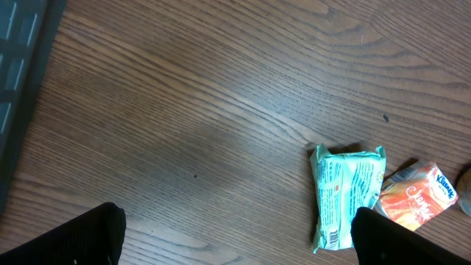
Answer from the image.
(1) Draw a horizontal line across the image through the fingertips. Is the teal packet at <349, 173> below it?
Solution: No.
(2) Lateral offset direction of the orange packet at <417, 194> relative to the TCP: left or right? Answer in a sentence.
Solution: The orange packet at <417, 194> is positioned to the gripper's right.
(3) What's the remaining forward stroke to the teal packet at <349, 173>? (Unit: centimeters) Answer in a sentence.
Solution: To be level with the teal packet at <349, 173>, the gripper must still advance 12.1 centimeters.
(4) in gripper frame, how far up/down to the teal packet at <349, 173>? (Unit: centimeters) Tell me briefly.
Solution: Move the gripper 6.5 centimeters down.
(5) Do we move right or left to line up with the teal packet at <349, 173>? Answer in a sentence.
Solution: The side of the gripper that the teal packet at <349, 173> is on is the right.
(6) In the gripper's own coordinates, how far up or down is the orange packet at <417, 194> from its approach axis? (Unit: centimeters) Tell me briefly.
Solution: Move the gripper 9.3 centimeters down.
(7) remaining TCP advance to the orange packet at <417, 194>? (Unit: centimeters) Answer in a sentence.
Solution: Projected onto the approach axis, the distance from the fingertips to the orange packet at <417, 194> comes to 12.2 centimeters.
